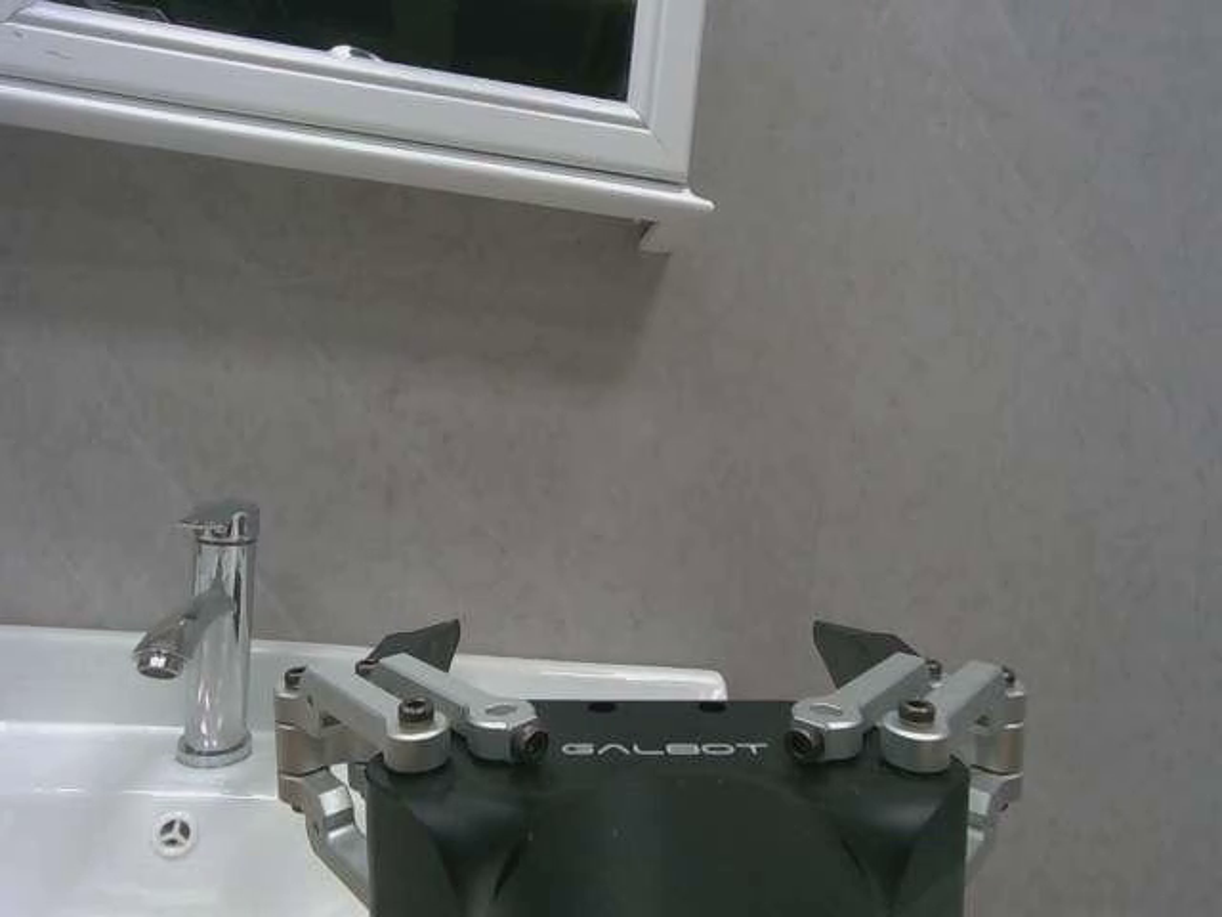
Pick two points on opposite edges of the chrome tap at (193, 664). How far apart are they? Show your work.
Actual span ≈ 19.1 cm
Edge pixels: (189, 764), (200, 507)
Apparent span = √((200 - 189)² + (764 - 507)²) = 257 px
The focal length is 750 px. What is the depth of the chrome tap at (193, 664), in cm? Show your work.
Depth = focal length × actual span / apparent span = 750 × 19.1 / 257 = 55.7 cm
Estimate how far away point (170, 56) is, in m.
0.483
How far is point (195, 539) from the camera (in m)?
0.524
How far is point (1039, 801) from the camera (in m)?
0.732
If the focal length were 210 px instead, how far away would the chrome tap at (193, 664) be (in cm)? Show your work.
Depth = focal length × actual span / apparent span = 210 × 19.1 / 257 = 15.6 cm
